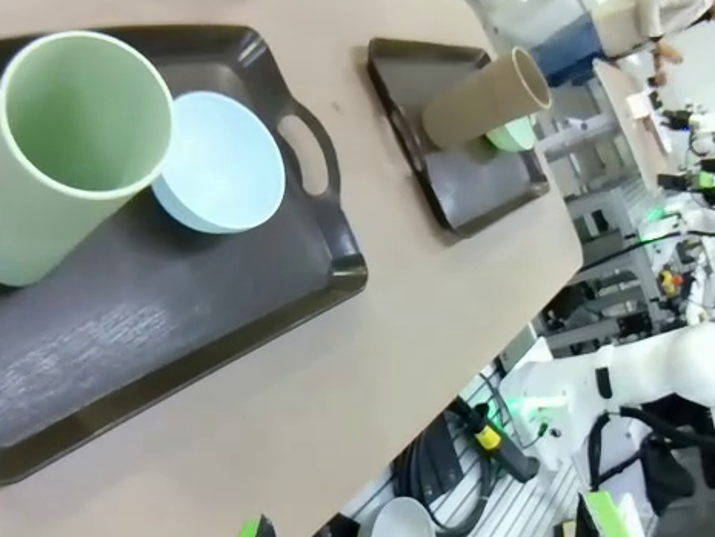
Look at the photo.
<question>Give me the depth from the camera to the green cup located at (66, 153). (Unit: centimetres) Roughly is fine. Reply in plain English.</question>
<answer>It's roughly 29 centimeters from the lens.</answer>
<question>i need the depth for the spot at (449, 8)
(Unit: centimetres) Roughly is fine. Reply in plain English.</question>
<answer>Roughly 97 centimeters from the viewpoint.</answer>
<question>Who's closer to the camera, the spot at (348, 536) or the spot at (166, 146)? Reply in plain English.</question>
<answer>Closer: the spot at (166, 146)</answer>
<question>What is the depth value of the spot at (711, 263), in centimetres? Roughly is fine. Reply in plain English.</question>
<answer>The spot at (711, 263) sits about 251 centimeters away.</answer>
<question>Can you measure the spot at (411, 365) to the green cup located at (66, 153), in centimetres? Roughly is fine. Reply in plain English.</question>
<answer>Close to 40 centimeters.</answer>
